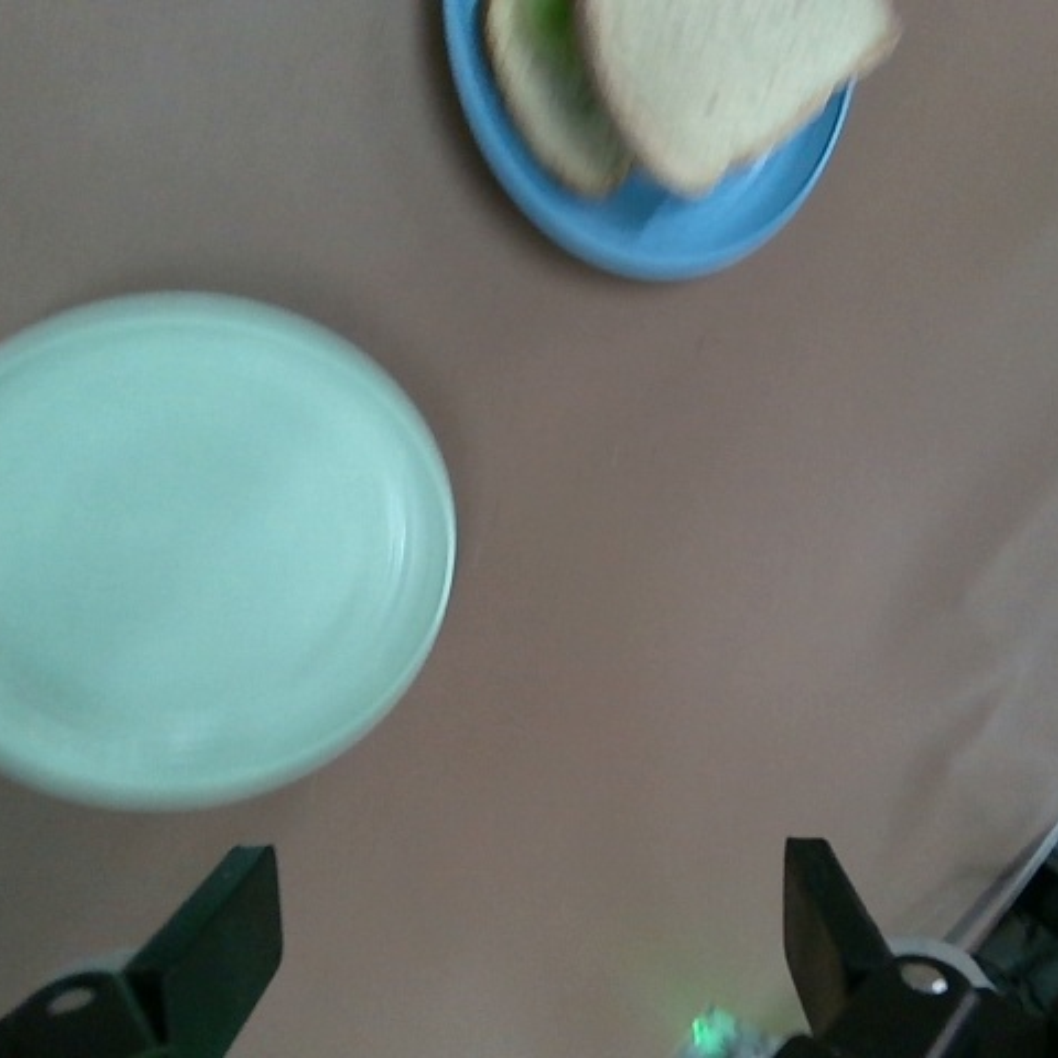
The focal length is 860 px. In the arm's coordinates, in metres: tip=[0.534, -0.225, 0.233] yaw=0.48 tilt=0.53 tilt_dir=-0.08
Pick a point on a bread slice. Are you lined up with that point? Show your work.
Bread slice: pixel (543, 78)
Going straight down, the gripper lands at: (315, 517)
Gap right in the picture ≈ 0.108 m
Gap up in the picture ≈ 0.169 m
Picture right, in the arm's axes = (cos(yaw), sin(yaw)) = (cos(0.48), sin(0.48)) = (0.887, 0.462)
Picture up, in the arm's axes = (-sin(yaw), cos(yaw)) = (-0.462, 0.887)
Move = gap right × picture right + gap up × picture up = 0.108 × (0.887, 0.462) + 0.169 × (-0.462, 0.887) = (0.018, 0.200) m
Target = tip + move = (0.534, -0.225) + (0.018, 0.200) = (0.552, -0.025) m
Length of the move = √(0.018² + 0.200²) = 0.201 m
Lined up (within 0.02 m)? 0.201 ≥ 0.02, so no
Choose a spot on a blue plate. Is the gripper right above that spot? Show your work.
Blue plate: pixel (644, 232)
Going straight down, the gripper lands at: (315, 517)
Gap right in the picture ≈ 0.161 m
Gap up in the picture ≈ 0.109 m
Picture right, in the arm's axes = (cos(yaw), sin(yaw)) = (cos(0.48), sin(0.48)) = (0.887, 0.462)
Picture up, in the arm's axes = (-sin(yaw), cos(yaw)) = (-0.462, 0.887)
Move = gap right × picture right + gap up × picture up = 0.161 × (0.887, 0.462) + 0.109 × (-0.462, 0.887) = (0.092, 0.171) m
Target = tip + move = (0.534, -0.225) + (0.092, 0.171) = (0.626, -0.054) m
Length of the move = √(0.092² + 0.171²) = 0.194 m
Lined up (within 0.02 m)? 0.194 ≥ 0.02, so no
